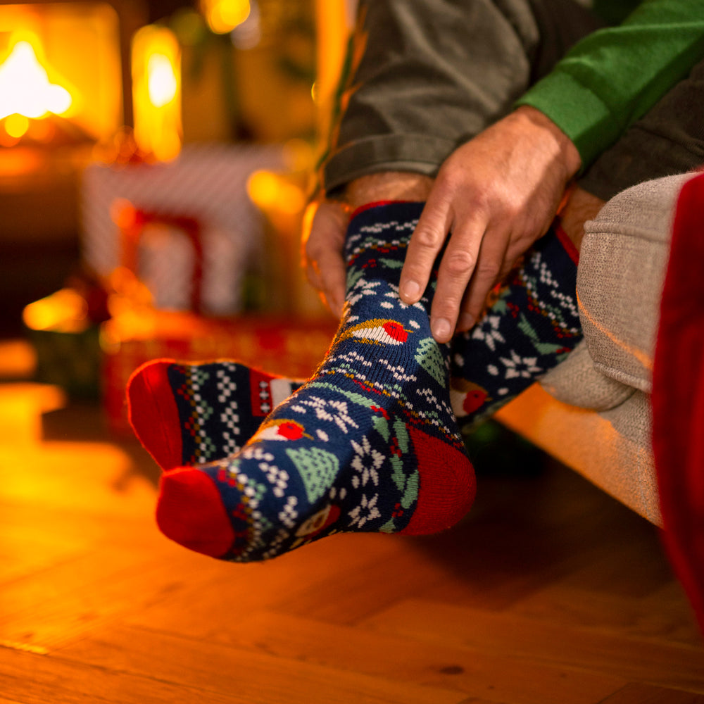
### Guess how far the green sleeve cuff at (575, 113) is from the lens. In centimetres, please.
94.9 cm.

### What depth would a depth sensor at the camera report for the patterned sock at (340, 428)? In centimetres, please.
79.2 cm.

### Is it the case that point (407, 450) is closer to the camera than point (343, 589)? Yes or no?
Yes.

### Tell me if point (405, 411) is nearer to the camera than 200 cm. Yes or no?
Yes.

### How far is point (556, 114) from where the picture was taken? In centimetres, please.
94.8 cm.

